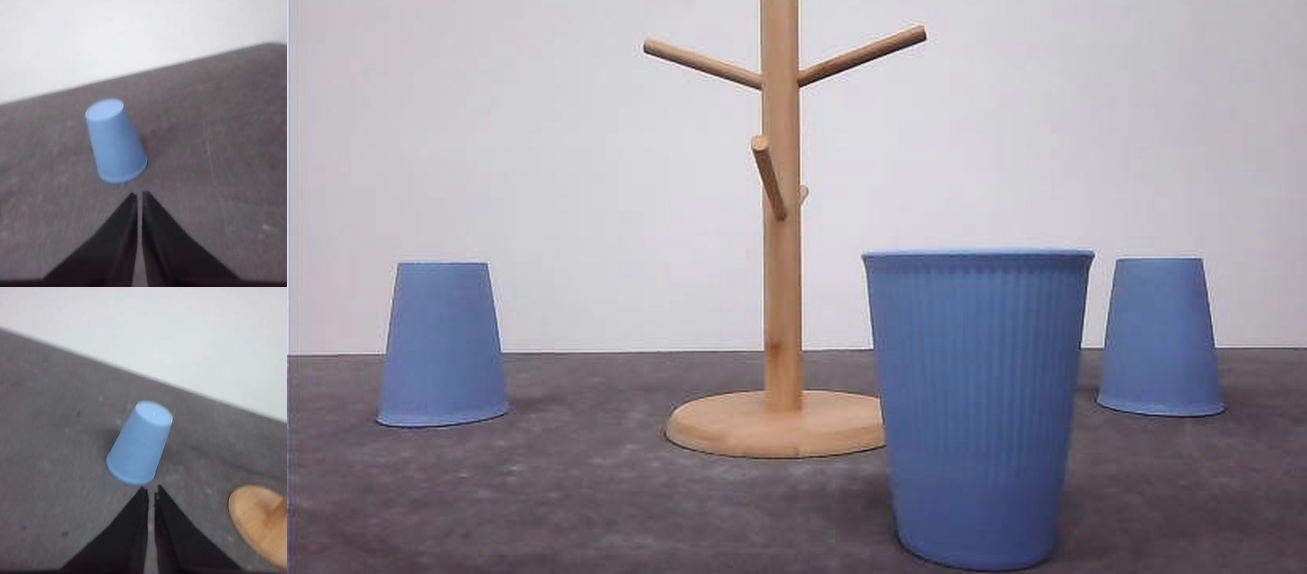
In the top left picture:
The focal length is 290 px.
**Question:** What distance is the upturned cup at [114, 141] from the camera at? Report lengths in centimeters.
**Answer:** 40.2 cm.

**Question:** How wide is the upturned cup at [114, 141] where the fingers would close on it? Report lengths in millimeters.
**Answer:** 71 mm.

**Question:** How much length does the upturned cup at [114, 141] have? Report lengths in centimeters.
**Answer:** 12.6 cm.

